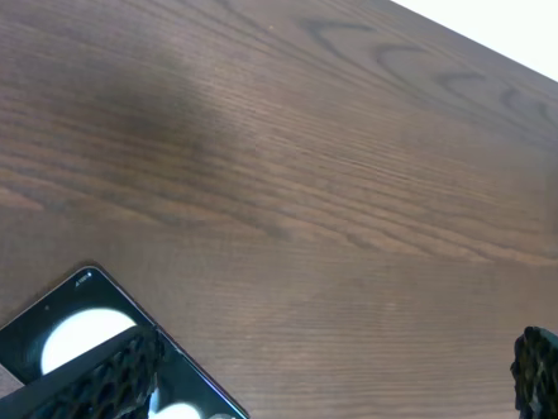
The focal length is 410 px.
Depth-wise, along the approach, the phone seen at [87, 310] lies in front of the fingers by 0.136m.
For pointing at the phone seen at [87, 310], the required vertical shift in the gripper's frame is down.
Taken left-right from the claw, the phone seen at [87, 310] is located 0.163m left.
